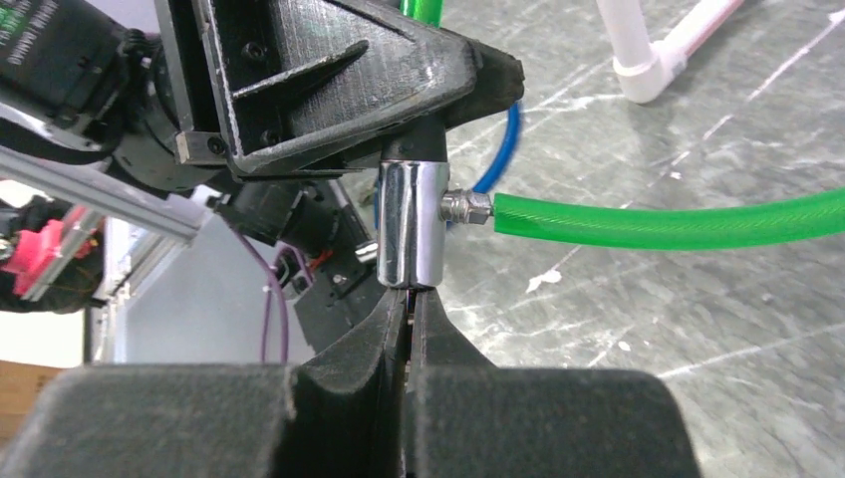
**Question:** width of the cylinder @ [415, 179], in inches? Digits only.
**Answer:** 0.8

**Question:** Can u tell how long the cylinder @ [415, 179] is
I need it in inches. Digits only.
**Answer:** 1.5

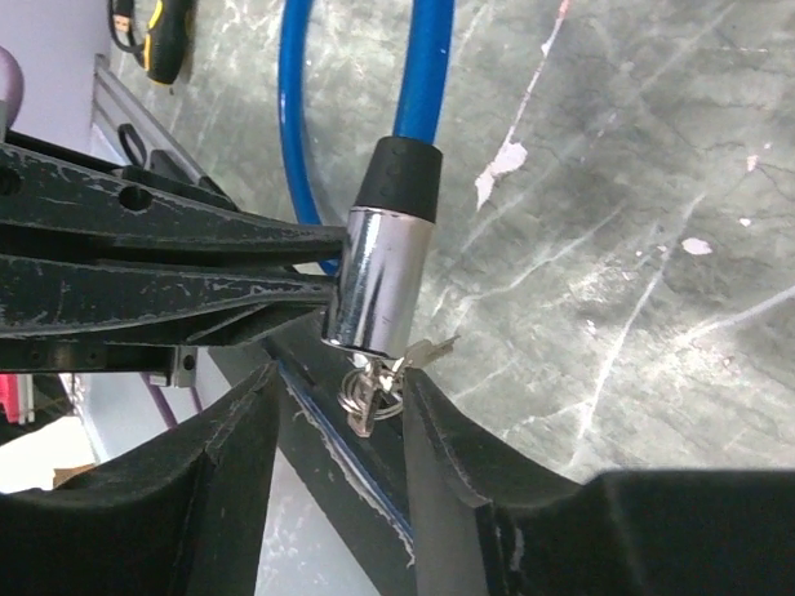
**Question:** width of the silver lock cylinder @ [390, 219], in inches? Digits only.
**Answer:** 0.9

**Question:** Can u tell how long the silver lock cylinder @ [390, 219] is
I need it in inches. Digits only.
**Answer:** 2.3

